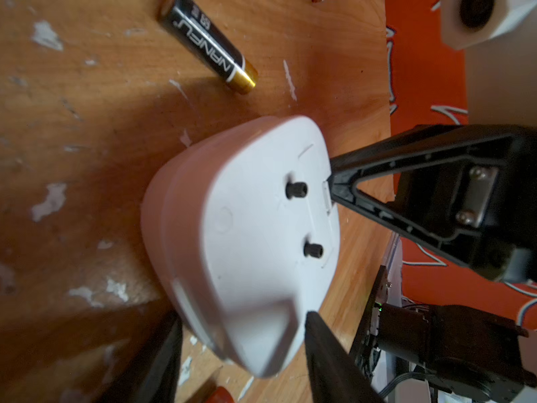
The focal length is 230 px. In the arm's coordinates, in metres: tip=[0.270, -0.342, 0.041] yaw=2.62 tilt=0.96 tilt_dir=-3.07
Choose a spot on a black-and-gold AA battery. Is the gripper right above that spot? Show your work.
Black-and-gold AA battery: pixel (186, 21)
Spot straight below the gripper: (245, 322)
Error right in the picture ≈ -0.023 m
Error up in the picture ≈ 0.112 m
Picture right, in the arm's axes = (cos(yaw), sin(yaw)) = (cos(2.62), sin(2.62)) = (-0.867, 0.498)
Picture up, in the arm's axes = (-sin(yaw), cos(yaw)) = (-0.498, -0.867)
Move = error right * picture right + error up * picture up = -0.023 * (-0.867, 0.498) + 0.112 * (-0.498, -0.867) = (-0.036, -0.109) m
New position = tip + move = (0.270, -0.342) + (-0.036, -0.109) = (0.234, -0.451) m
Length of the move = sqrt((-0.036)^2 + (-0.109)^2) = 0.115 m
Lined up (within 0.02 m)? 0.115 >= 0.02, so no
